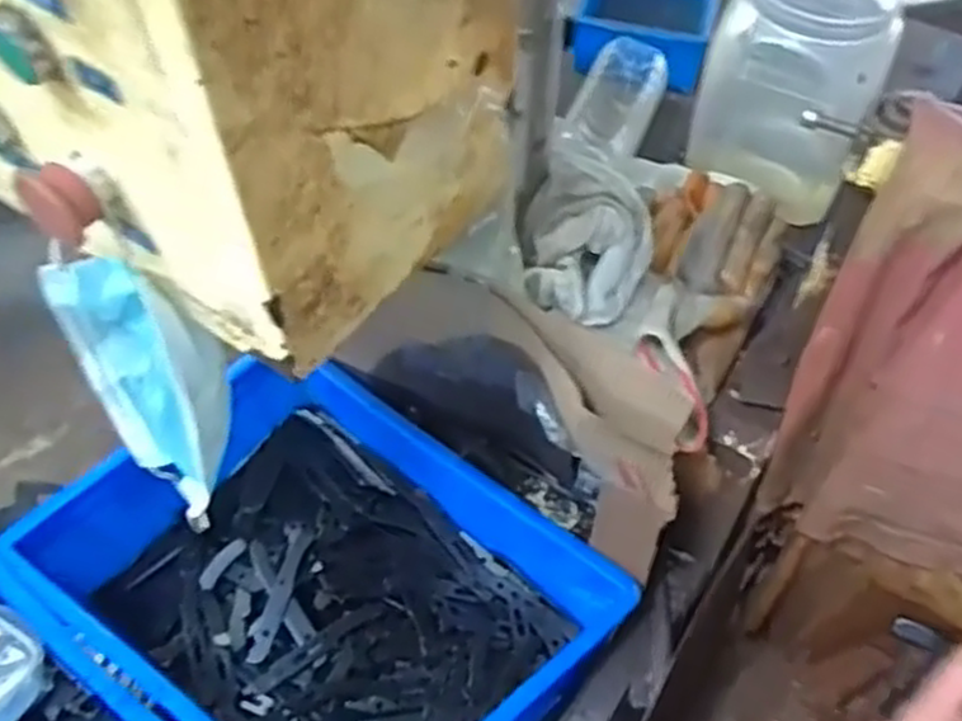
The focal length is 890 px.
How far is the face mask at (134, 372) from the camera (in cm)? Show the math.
Endpoints: (51, 253), (205, 524)
Actual size ≈ 18.3 cm
Size in pixels = √((205 − 51)² + (524 − 253)²) = 312 px
Distance from the camera = focal length × actual size / size in pixels = 890 × 18.3 / 312 = 52.2 cm
